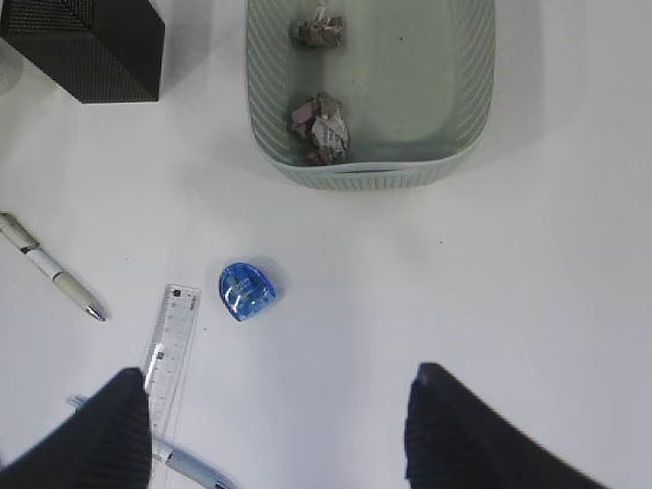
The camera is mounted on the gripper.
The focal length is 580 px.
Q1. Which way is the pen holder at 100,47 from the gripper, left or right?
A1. left

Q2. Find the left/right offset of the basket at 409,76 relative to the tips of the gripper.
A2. 11.1 centimeters to the right

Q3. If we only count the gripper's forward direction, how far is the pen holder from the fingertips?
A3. 33.3 centimeters

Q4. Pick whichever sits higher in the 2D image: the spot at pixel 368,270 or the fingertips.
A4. the spot at pixel 368,270

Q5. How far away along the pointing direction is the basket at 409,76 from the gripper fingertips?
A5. 36.1 centimeters

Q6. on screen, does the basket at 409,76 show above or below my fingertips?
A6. above

